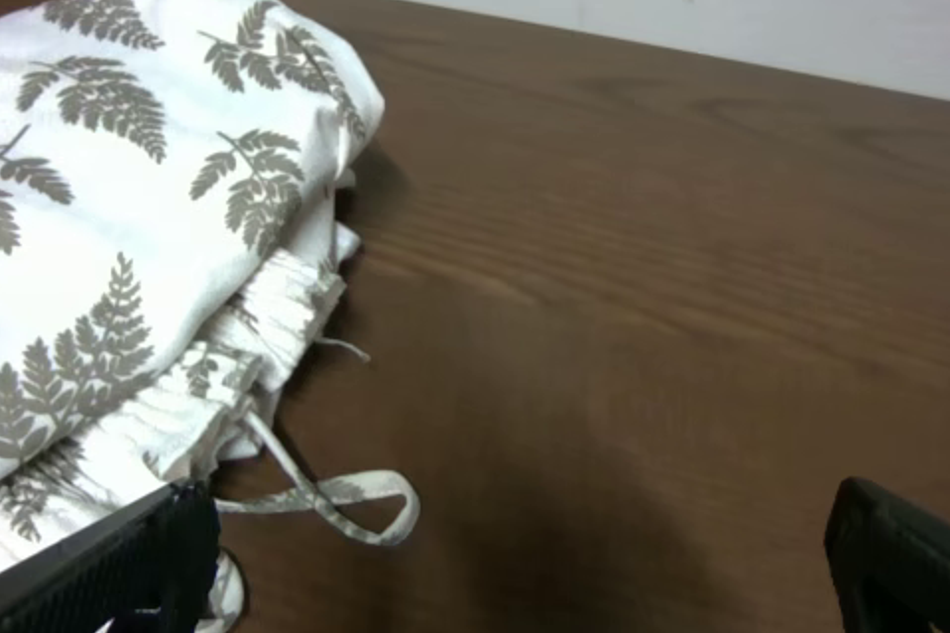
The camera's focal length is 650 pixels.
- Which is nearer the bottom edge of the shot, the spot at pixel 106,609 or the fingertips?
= the spot at pixel 106,609
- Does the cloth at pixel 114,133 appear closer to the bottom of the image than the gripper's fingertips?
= no
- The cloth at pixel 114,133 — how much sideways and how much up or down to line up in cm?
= left 15.1, then up 1.7
